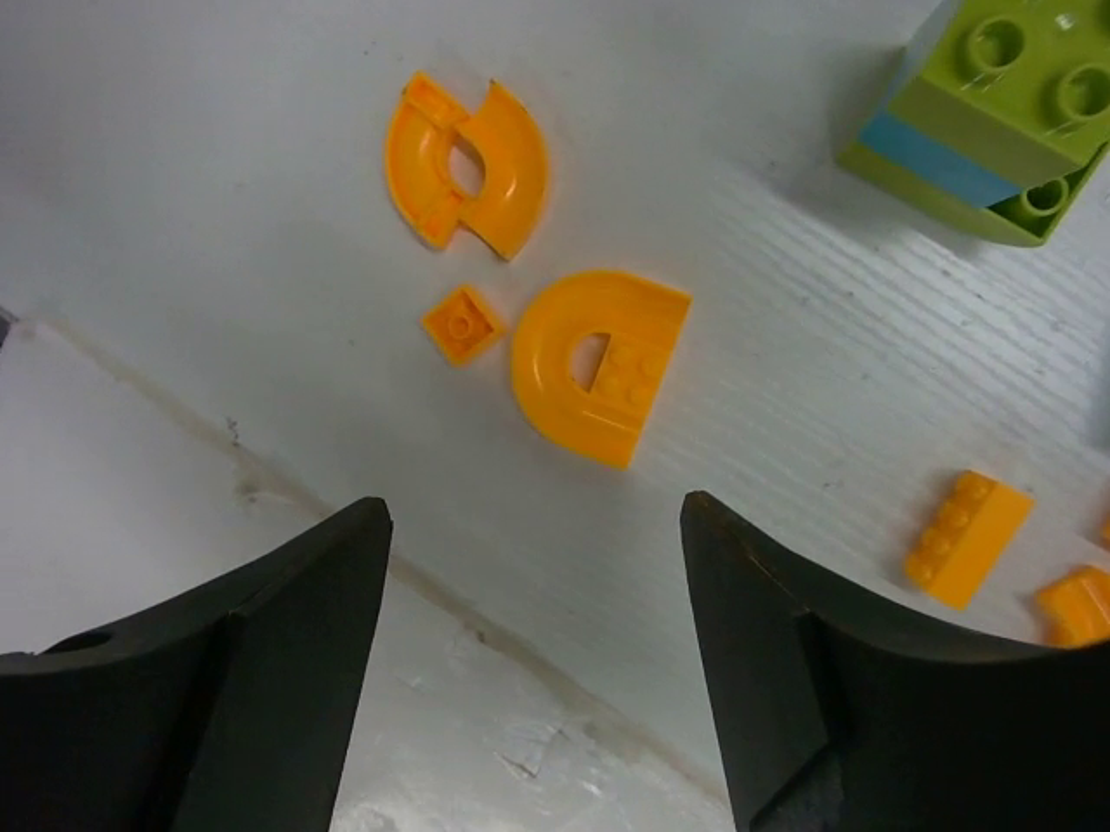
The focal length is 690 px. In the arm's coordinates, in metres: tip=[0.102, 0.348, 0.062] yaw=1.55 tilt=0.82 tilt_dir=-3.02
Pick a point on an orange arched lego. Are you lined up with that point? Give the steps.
Orange arched lego: pixel (599, 423)
Where the gripper would land if lowered straight down: (562, 481)
Offset right in the image ≈ 0.011 m
Offset up in the image ≈ 0.016 m
Image right, in the arm's axes = (cos(yaw), sin(yaw)) = (cos(1.55), sin(1.55)) = (0.021, 1.000)
Image up, in the arm's axes = (-sin(yaw), cos(yaw)) = (-1.000, 0.021)
Move = offset right × image right + offset up × image up = 0.011 × (0.021, 1.000) + 0.016 × (-1.000, 0.021) = (-0.016, 0.011) m
Target = tip + move = (0.102, 0.348) + (-0.016, 0.011) = (0.086, 0.359) m
Length of the move = √((-0.016)² + 0.011²) = 0.019 m
Lined up (within 0.02 m)? 0.019 < 0.02, so yes
